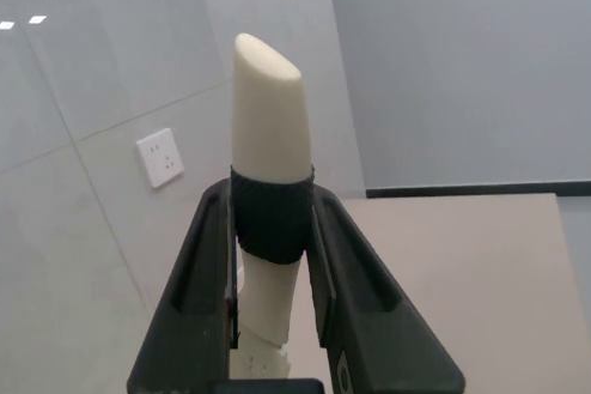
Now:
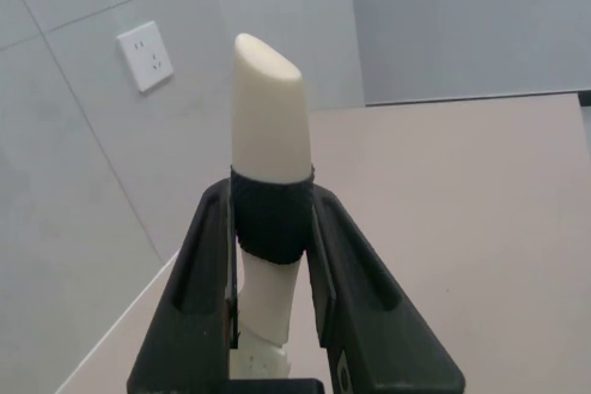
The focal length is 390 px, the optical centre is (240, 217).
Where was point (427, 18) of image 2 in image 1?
[418, 115]
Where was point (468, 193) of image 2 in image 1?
[455, 286]
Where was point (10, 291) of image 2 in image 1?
[18, 373]
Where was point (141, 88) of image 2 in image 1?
[154, 184]
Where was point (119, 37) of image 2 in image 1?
[137, 142]
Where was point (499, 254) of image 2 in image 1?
[485, 348]
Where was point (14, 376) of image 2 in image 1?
out of view
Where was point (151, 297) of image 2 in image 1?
hidden
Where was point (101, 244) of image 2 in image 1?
[107, 328]
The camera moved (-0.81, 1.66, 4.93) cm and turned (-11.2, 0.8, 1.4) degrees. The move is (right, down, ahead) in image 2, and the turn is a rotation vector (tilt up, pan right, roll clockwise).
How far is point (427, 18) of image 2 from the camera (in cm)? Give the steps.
In image 1: (418, 115)
Lens distortion: small
Without the rotation = (418, 115) rotated by (11.2, -0.8, -1.4) degrees = (421, 24)
Parallax in x = 421 - 427 = -6 px, too small to triangulate
Estimated depth ≈ 168.0 cm
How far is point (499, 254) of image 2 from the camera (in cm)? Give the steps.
In image 1: (485, 348)
Lens distortion: small
Without the rotation = (485, 348) rotated by (11.2, -0.8, -1.4) degrees = (469, 261)
Parallax in x = 469 - 499 = -30 px
Pixels from centre = 469 - 240 = 229 px
Depth = (focal length · move right - pixels from centre · move ahead) / parallax = (390 · (-0.81) - 229 · 4.93) / (-30) = (-315.9 - 1128.97) / (-30) = -1444.87 / (-30) = 48.2 cm
